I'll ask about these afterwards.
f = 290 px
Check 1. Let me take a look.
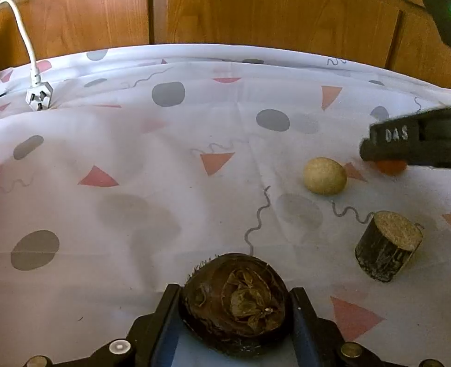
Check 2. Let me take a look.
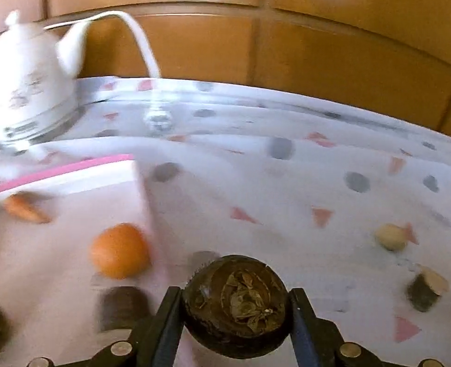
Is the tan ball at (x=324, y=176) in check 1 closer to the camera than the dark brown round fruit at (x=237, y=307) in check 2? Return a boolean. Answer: false
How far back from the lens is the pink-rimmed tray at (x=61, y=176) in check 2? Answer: 245 millimetres
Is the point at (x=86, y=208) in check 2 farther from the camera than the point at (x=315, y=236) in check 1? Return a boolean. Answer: true
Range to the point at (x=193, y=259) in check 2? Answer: 210 millimetres
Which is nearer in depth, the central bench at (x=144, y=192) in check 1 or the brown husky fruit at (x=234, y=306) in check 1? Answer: the brown husky fruit
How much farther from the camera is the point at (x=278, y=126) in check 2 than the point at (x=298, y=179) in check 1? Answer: 199 millimetres
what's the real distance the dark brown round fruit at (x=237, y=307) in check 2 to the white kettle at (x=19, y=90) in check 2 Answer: 374 millimetres
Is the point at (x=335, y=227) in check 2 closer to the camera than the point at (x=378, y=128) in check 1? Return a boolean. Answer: false
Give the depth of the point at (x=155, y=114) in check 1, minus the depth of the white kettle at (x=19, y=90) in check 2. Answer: -42 millimetres
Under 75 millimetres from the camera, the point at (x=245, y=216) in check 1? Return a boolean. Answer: false
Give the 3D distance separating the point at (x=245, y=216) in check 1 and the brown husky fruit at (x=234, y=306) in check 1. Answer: 69 millimetres
